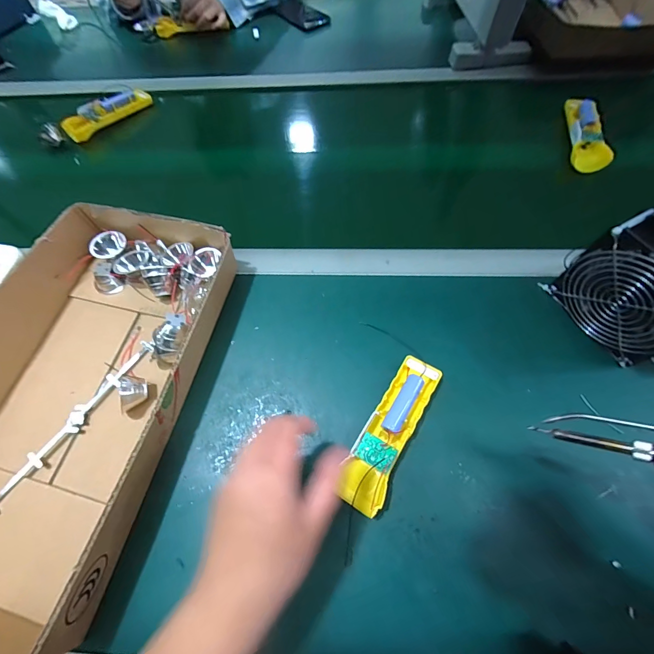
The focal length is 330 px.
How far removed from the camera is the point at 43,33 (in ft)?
2.725

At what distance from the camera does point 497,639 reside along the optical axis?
270mm

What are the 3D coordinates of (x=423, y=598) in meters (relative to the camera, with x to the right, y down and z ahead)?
(0.086, 0.241, 0.288)

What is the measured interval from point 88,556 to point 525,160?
952 millimetres

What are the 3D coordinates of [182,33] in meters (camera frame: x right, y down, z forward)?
(-0.326, -0.663, 0.734)

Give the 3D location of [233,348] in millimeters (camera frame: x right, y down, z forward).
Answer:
(-116, 26, 404)

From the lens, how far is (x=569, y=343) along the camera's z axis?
38.0 centimetres

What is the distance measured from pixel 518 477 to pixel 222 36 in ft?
3.360

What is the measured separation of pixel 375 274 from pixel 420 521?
11.22 inches

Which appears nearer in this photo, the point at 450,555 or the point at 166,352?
the point at 450,555

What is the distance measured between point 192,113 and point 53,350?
2.795 ft

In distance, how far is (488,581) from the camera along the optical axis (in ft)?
0.953

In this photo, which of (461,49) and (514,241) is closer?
(461,49)

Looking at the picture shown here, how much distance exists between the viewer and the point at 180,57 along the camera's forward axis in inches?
30.86

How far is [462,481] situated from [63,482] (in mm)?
415

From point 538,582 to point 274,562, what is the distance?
0.815ft

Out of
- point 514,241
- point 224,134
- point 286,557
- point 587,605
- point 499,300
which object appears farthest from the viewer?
point 224,134

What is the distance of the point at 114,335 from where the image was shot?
0.422 m

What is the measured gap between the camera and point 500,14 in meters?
0.531

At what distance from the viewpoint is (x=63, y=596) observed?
0.247 m

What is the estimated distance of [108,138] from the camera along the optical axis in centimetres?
63.7

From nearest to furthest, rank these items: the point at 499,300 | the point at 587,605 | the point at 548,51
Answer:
1. the point at 587,605
2. the point at 499,300
3. the point at 548,51

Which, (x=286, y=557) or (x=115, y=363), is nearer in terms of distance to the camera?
(x=286, y=557)
